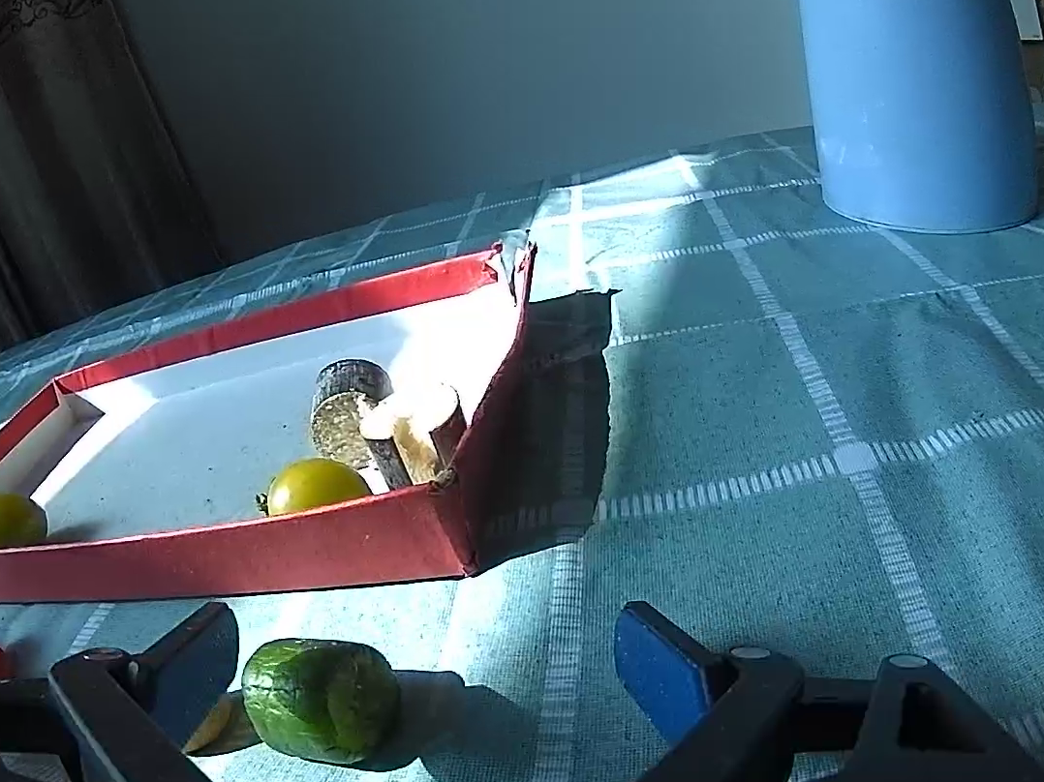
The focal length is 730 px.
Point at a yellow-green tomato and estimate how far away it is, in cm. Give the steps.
Pixel: (308, 483)
Edge pixels: (267, 493), (357, 473)
Apparent size = sqrt((357 - 267)^2 + (493 - 473)^2) = 92 px
Physical size ≈ 3.1 cm
Depth = focal length * physical size / apparent size = 730 * 3.1 / 92 = 24.6 cm
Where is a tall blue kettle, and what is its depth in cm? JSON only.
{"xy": [921, 107], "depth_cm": 28.3}
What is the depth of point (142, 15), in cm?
120.1
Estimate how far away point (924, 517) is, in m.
0.166
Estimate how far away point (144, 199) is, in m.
1.325
